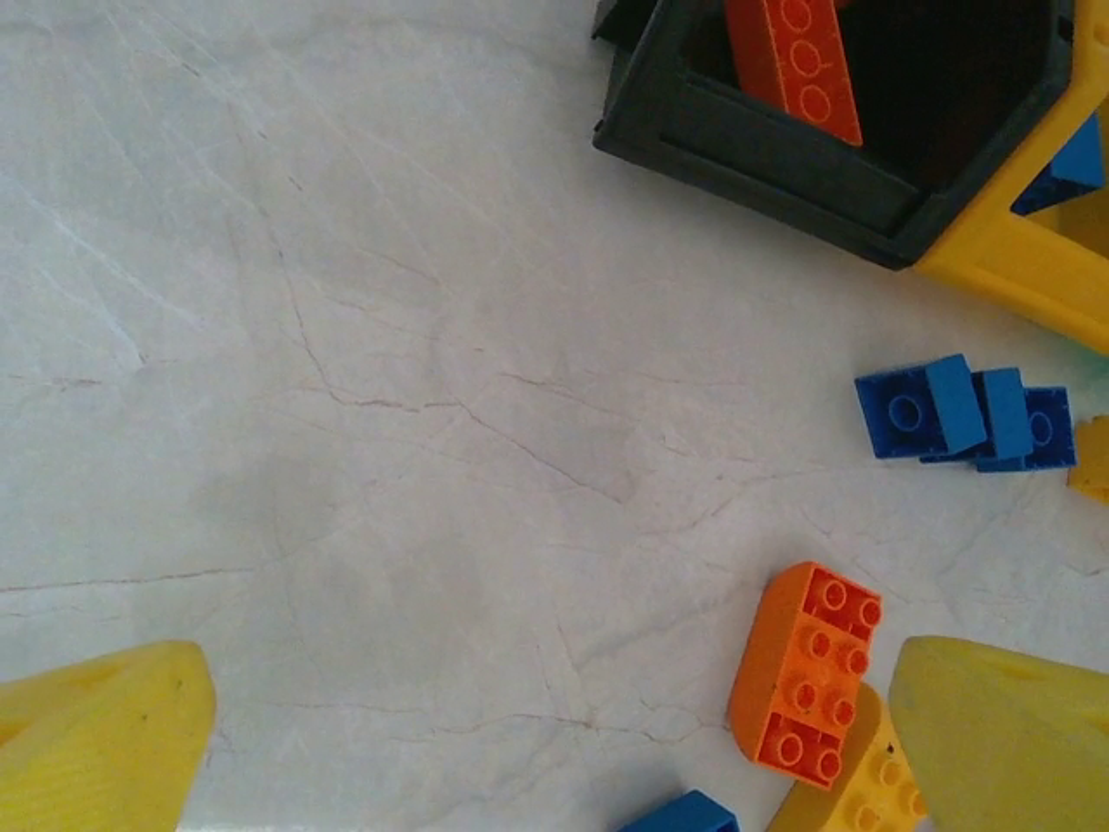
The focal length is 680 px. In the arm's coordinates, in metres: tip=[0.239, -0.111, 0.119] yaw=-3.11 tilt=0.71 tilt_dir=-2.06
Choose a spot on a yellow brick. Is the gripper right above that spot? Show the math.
Yellow brick: pixel (858, 798)
Spot straight below the gripper: (400, 598)
Error right in the picture ≈ 0.140 m
Error up in the picture ≈ -0.067 m
Picture right, in the arm's axes = (cos(yaw), sin(yaw)) = (cos(-3.11), sin(-3.11)) = (-1.000, -0.032)
Picture up, in the arm's axes = (-sin(yaw), cos(yaw)) = (0.032, -1.000)
Move = error right · picture right + error up · picture up = 0.140 · (-1.000, -0.032) + (-0.067) · (0.032, -1.000) = (-0.142, 0.063) m
Target = tip + move = (0.239, -0.111) + (-0.142, 0.063) = (0.097, -0.048) m
Length of the move = √((-0.142)² + 0.063²) = 0.155 m
Lined up (within 0.02 m)? 0.155 ≥ 0.02, so no
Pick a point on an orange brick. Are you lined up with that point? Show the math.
Orange brick: pixel (806, 666)
Spot straight below the gripper: (400, 598)
Error right in the picture ≈ 0.121 m
Error up in the picture ≈ -0.026 m
Picture right, in the arm's axes = (cos(yaw), sin(yaw)) = (cos(-3.11), sin(-3.11)) = (-1.000, -0.032)
Picture up, in the arm's axes = (-sin(yaw), cos(yaw)) = (0.032, -1.000)
Move = error right · picture right + error up · picture up = 0.121 · (-1.000, -0.032) + (-0.026) · (0.032, -1.000) = (-0.122, 0.022) m
Target = tip + move = (0.239, -0.111) + (-0.122, 0.022) = (0.117, -0.089) m
Length of the move = √((-0.122)² + 0.022²) = 0.124 m
Lined up (within 0.02 m)? 0.124 ≥ 0.02, so no
